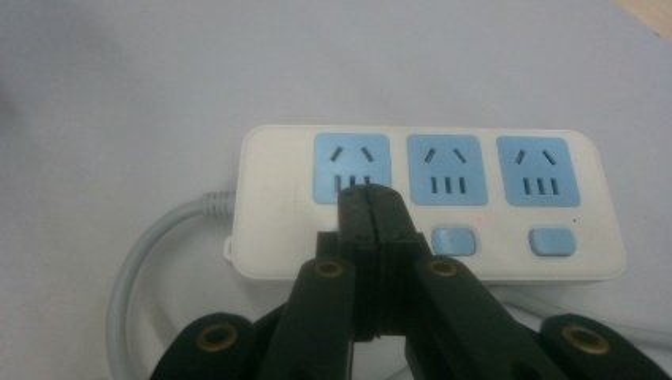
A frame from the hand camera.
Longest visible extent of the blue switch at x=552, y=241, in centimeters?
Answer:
It measures roughly 1.9 cm.
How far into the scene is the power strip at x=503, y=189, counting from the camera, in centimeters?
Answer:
15.2 cm from the camera.
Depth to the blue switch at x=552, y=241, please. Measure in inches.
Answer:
It's roughly 5.6 in from the lens.
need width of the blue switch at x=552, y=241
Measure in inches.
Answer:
I'd estimate 0.4 in.
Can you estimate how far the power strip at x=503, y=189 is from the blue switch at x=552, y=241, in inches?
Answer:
Around 1.1 in.
